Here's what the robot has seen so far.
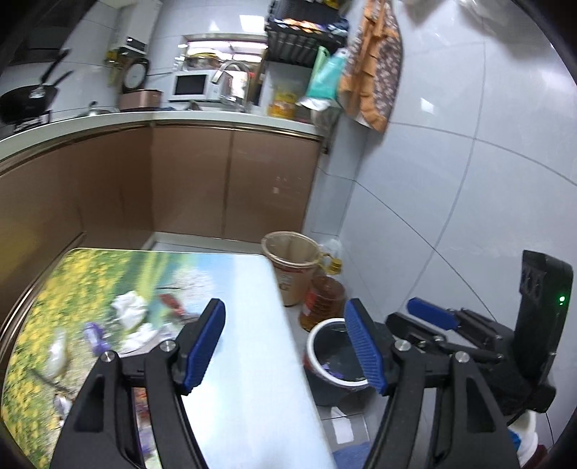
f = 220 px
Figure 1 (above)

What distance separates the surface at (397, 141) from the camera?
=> Approx. 645 millimeters
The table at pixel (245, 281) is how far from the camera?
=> Approx. 470 millimeters
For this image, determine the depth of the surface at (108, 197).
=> Approx. 669 millimeters
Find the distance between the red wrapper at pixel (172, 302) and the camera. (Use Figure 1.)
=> Approx. 339 millimeters
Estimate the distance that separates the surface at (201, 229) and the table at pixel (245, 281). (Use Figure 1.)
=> Approx. 884 millimeters
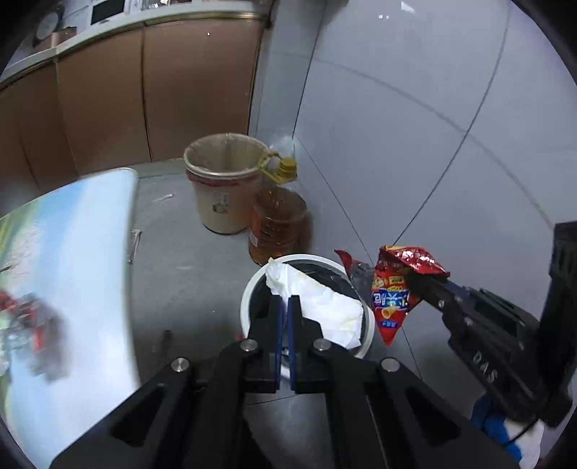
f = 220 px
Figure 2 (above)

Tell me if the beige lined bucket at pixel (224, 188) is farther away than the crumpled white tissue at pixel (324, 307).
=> Yes
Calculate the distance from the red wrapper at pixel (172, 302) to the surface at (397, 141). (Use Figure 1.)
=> Approx. 805 millimeters
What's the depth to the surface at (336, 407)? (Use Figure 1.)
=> Approx. 628 millimeters
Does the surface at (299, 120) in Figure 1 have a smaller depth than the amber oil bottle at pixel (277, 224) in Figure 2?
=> No
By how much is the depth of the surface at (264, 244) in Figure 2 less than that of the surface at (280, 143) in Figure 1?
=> 386 millimeters
